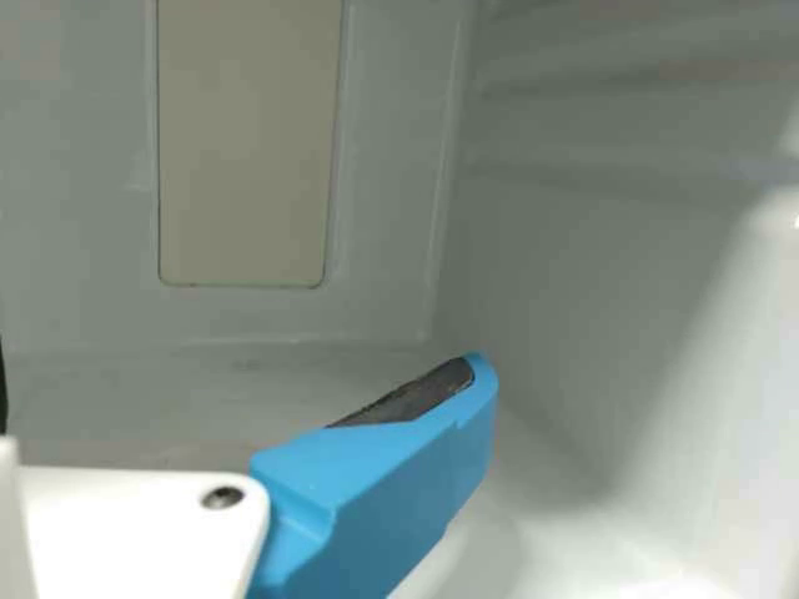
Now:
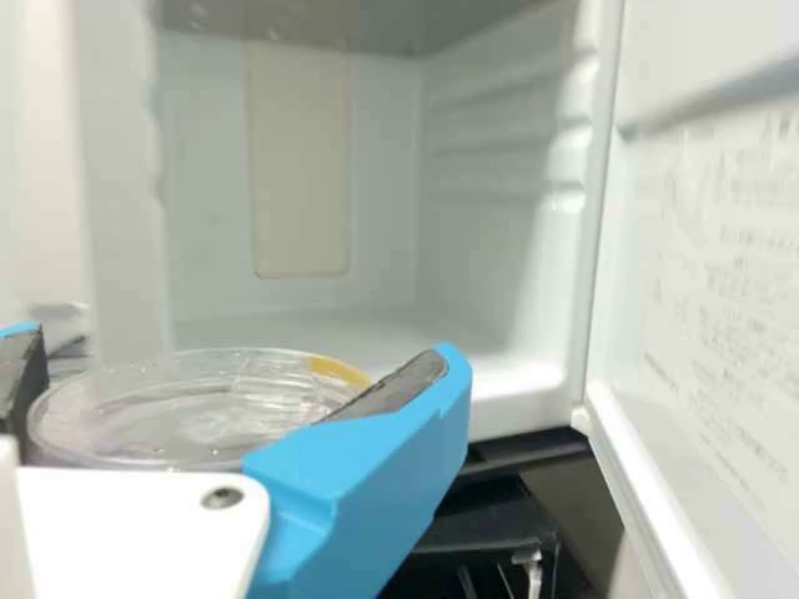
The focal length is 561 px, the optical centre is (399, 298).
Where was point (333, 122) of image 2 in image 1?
[320, 36]
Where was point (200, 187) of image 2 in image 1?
[71, 130]
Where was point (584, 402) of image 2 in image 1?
out of view
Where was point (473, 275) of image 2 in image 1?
[547, 333]
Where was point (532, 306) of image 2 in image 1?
[696, 441]
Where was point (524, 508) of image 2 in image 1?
out of view
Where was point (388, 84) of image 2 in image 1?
out of view
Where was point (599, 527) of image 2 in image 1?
out of view
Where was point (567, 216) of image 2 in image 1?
out of view
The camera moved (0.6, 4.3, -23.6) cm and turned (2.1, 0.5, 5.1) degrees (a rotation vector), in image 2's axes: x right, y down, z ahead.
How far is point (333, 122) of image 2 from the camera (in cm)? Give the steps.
Match in image 1: (320, 36)
Lens distortion: small
Corrected for the turn = (320, 36) rotated by (-2.1, -0.5, -5.1) degrees = (295, 68)
Disparity in y = 68 − 122 = -54 px
Pixels from centre = 68 − 298 = -230 px
Depth = (focal length × move down − pixels from centre × move ahead) ÷ disparity = (561 × 4.3 − (-230) × (-23.6)) ÷ (-54) = (2412.3 − 5428) ÷ (-54) = -3015.7 ÷ (-54) = 55.8 cm
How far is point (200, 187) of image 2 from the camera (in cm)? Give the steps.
Match in image 1: (71, 130)
Lens distortion: small
Corrected for the turn = (71, 130) rotated by (-2.1, -0.5, -5.1) degrees = (55, 181)
Disparity in x = 55 − 200 = -145 px
Pixels from centre = 55 − 399 = -344 px
Depth = (focal length × move right − pixels from centre × move ahead) ÷ disparity = (561 × 0.6 − (-344) × (-23.6)) ÷ (-145) = (336.6 − 8118.4) ÷ (-145) = -7781.8 ÷ (-145) = 53.7 cm
